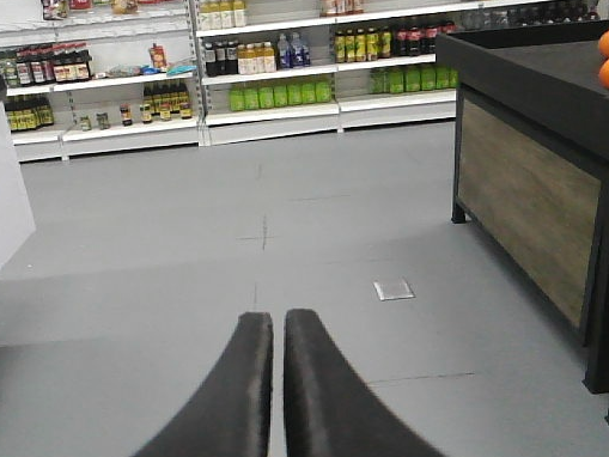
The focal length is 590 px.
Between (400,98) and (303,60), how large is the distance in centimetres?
71.2

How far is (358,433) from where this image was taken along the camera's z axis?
0.076 meters

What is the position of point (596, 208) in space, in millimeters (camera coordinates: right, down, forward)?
(663, -46, 1400)

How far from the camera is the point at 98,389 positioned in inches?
65.25

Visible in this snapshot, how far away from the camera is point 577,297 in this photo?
154.7 centimetres

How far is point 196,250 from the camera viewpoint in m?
2.445

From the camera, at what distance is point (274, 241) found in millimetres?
2494

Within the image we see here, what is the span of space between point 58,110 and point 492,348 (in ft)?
11.495

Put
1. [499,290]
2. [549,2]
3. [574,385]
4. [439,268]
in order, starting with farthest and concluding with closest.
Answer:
[549,2], [439,268], [499,290], [574,385]

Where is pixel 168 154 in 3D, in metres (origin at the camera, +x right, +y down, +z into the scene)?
(-0.895, -0.482, 3.824)

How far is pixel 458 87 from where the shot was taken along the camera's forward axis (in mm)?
2269

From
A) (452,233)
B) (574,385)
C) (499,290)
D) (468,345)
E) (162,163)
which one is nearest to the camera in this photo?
(574,385)

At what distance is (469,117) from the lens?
219.4cm

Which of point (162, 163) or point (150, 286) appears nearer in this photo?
point (150, 286)

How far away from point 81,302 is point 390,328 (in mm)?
1100

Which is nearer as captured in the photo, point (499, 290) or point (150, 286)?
point (499, 290)

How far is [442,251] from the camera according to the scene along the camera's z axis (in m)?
2.292

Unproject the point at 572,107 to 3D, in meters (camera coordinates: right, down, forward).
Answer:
(0.574, -0.262, 1.309)

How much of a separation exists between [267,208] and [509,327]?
133.8 centimetres

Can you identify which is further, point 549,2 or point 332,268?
point 549,2

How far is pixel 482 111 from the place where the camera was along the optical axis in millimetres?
2059

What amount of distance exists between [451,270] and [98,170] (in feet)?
7.886

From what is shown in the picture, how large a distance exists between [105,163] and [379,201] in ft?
6.304
